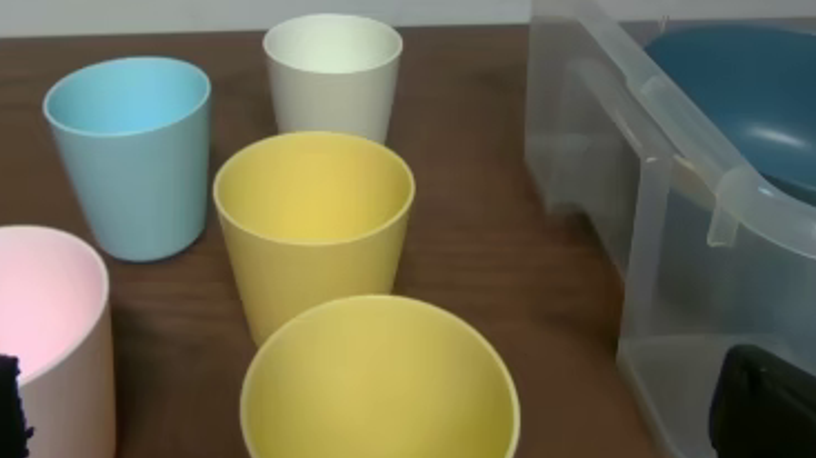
1. Which is at a greater distance from the camera, the light blue cup at (130, 107) or the pink cup at (1, 290)?
That would be the light blue cup.
2. In the real world, how wide is the light blue cup at (130, 107) in inches?
Just about 2.6 in.
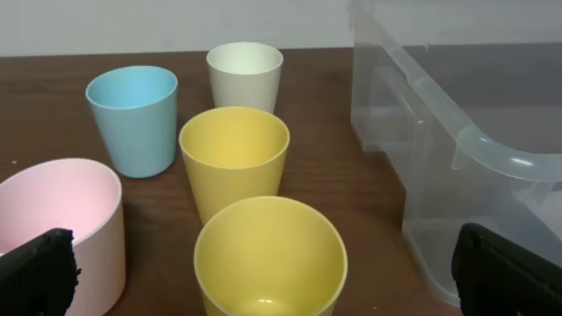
3. Which is at a greater distance from the camera, the pink cup at (62, 193) or the light blue cup at (130, 94)?
That would be the light blue cup.
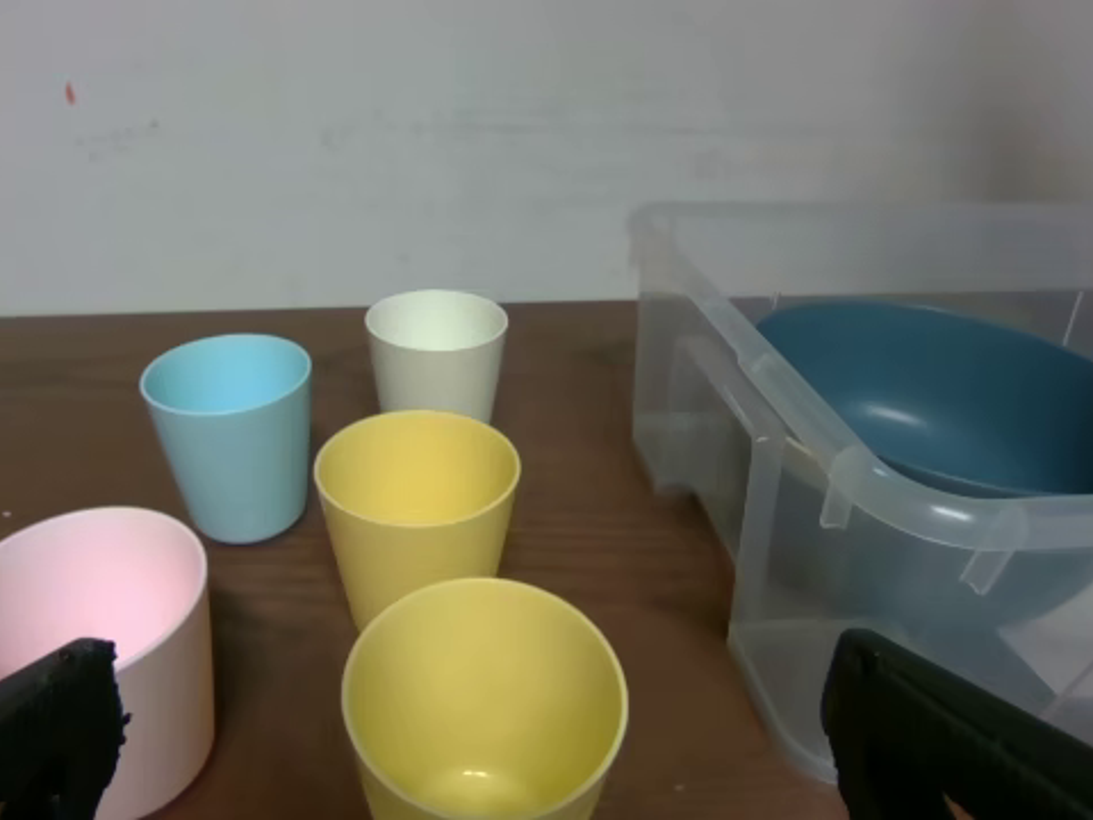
4. Which is at a greater distance from the camera, the yellow cup at (415, 470) or the pink cup at (96, 572)?
That would be the yellow cup.
